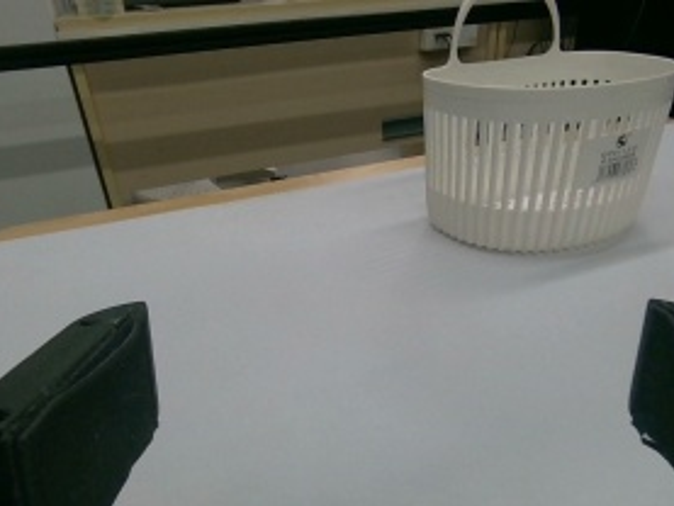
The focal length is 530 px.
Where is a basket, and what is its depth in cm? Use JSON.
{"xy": [546, 122], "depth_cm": 28.1}
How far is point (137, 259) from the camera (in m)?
0.357
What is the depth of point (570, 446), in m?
0.194
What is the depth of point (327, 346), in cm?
25.8
